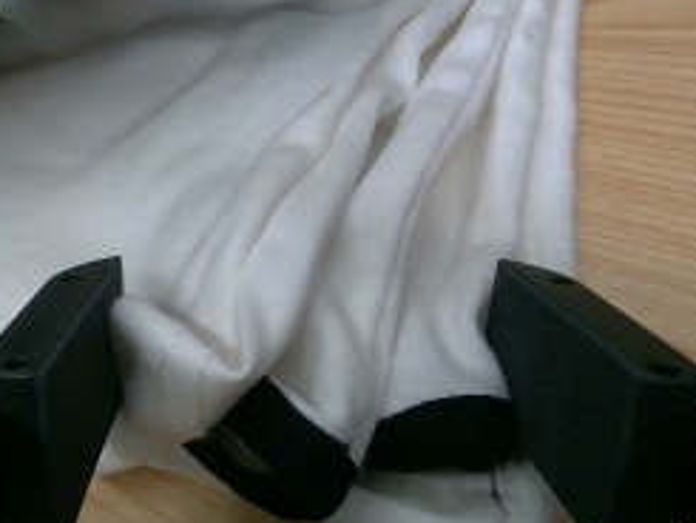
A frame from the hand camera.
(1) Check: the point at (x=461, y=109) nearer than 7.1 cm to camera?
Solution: No
